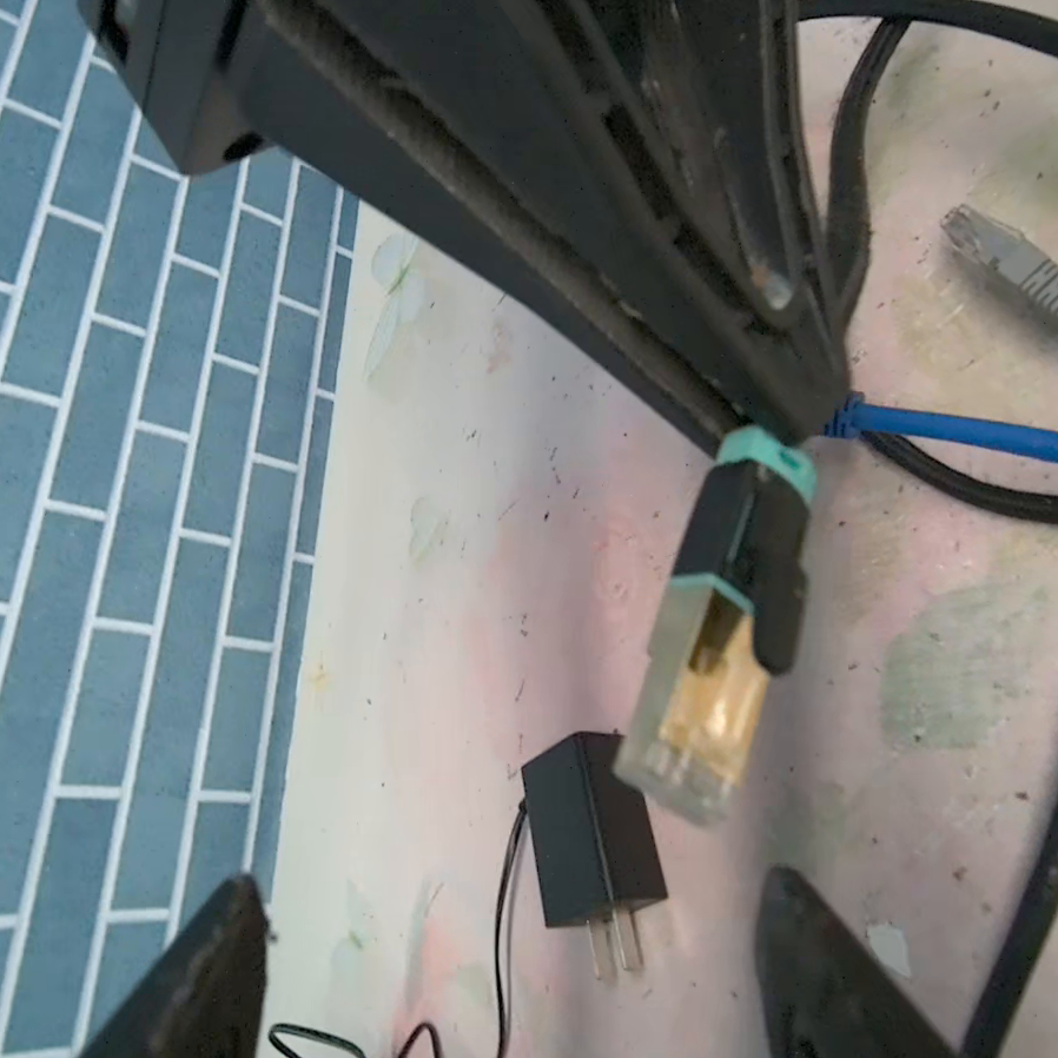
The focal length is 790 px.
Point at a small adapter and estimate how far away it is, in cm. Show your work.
Location: (583, 811)
Endpoints: (536, 869), (654, 841)
Size in the image = sqrt((654 - 536)^2 + (869 - 841)^2) = 121 px
Actual size ≈ 4.0 cm
Distance from the camera = focal length * actual size / size in the image = 790 * 4.0 / 121 = 26.1 cm
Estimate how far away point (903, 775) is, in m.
0.201
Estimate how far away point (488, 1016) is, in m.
0.305
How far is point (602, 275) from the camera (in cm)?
9.6
